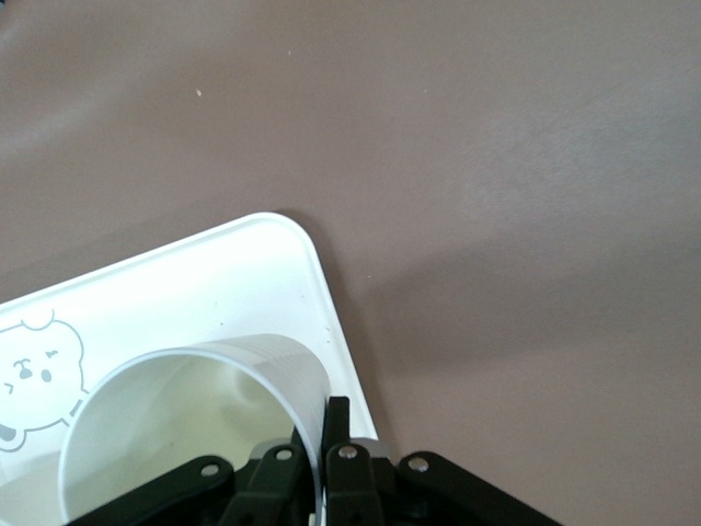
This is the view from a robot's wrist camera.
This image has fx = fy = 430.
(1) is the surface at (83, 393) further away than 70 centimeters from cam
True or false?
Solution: false
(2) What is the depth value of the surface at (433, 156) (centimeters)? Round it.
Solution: 26 centimeters.
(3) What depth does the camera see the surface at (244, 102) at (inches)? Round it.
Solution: Its depth is about 11 inches.
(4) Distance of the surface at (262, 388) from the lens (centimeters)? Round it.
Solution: I'd estimate 20 centimeters.
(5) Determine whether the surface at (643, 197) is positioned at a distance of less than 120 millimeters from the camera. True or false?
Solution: false
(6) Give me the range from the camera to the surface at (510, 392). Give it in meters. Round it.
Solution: 0.26 meters from the camera.
